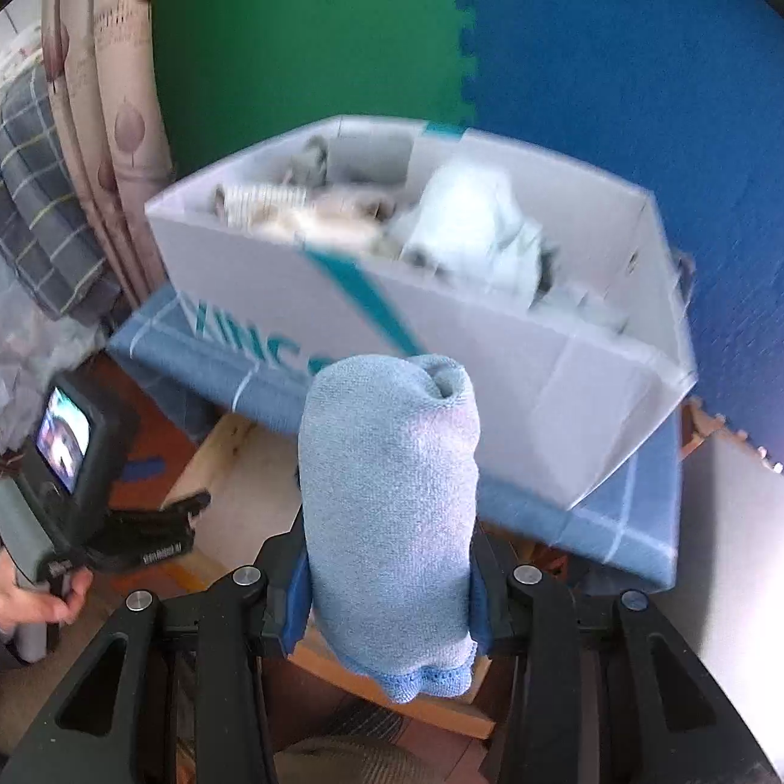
What's the grasp width for the pale blue garment @ (389,428)? -> 0.042 meters
What's the camera depth reading for the white cardboard box? -> 0.122 meters
Not the pixel distance, the real one: how far is the blue checked cloth @ (624,526) from the pale blue garment @ (389,428)? -> 0.176 meters
how far away is the pale blue garment @ (389,428) from the camera in this shot -> 0.080 meters
